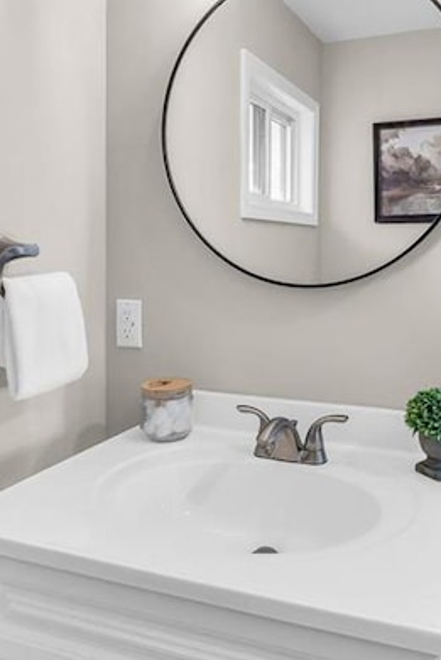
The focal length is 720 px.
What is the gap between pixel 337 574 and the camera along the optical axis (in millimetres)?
1011

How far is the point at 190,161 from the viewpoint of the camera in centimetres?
165

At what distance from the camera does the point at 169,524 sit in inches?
50.5

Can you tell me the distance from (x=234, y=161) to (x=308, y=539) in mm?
787

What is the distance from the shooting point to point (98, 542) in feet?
3.77

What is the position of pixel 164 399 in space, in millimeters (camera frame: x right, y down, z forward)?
(-110, 135, 1592)

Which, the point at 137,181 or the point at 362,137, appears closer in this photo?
the point at 362,137

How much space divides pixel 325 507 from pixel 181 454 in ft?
1.08

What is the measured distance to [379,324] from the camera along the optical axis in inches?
59.2

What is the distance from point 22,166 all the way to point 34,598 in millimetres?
817

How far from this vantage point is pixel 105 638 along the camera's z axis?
45.4 inches

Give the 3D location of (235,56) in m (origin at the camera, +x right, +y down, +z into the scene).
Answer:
(0.03, -0.61, 1.56)

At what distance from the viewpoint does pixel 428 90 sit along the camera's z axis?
4.49ft

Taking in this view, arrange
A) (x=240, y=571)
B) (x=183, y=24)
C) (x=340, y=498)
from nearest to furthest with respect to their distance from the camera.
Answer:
(x=240, y=571)
(x=340, y=498)
(x=183, y=24)

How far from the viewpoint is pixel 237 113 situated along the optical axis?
5.12 feet

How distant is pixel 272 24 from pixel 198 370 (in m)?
0.80

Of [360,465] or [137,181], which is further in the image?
[137,181]

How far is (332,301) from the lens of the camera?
5.08 ft

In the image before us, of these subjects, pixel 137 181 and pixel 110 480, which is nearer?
pixel 110 480

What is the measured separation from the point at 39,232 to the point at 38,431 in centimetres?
43

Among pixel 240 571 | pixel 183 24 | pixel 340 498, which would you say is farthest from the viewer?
pixel 183 24

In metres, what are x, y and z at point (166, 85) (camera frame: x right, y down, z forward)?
(-0.13, -0.58, 1.67)

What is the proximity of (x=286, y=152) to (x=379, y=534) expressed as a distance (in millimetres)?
794
